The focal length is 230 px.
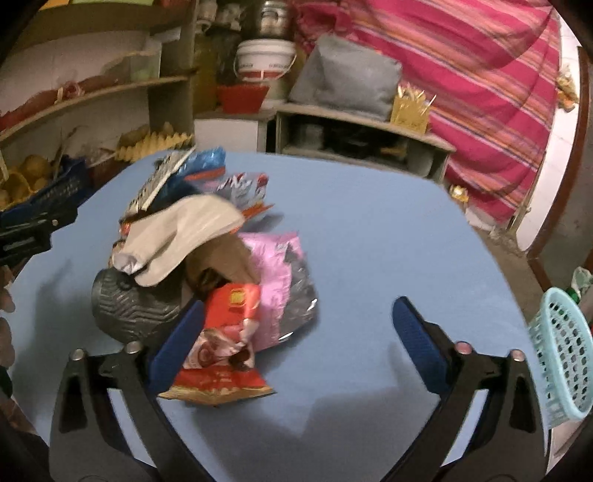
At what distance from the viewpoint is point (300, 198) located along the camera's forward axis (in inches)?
12.99

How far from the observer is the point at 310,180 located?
382 millimetres

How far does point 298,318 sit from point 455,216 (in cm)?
35.7

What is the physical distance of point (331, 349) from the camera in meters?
0.159

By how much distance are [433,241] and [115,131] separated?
1.095m

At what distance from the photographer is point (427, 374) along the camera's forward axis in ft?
0.214

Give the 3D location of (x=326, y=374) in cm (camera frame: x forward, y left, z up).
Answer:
(14.2, -2.2, -9.9)

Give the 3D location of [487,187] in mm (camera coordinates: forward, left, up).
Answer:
(1069, -1240, 314)

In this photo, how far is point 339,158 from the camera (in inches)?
37.34

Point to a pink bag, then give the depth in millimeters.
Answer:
[276, 282], 177 millimeters

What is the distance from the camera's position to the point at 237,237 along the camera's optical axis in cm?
17.4

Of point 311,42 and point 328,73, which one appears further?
point 311,42

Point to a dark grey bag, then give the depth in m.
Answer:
(126, 315), 0.117 m

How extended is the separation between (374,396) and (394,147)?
1.047 m

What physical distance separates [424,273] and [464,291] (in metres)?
0.059

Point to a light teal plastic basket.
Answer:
(563, 356)

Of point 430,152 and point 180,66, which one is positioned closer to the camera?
point 180,66

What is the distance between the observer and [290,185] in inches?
14.13

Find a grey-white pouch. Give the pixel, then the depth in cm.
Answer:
(182, 234), 13.9 cm

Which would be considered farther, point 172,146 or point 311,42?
point 311,42

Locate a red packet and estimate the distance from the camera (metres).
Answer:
(226,356), 0.114 metres

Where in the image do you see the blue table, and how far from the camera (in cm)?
[371, 230], 28.5 cm

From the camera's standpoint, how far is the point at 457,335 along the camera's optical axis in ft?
0.538
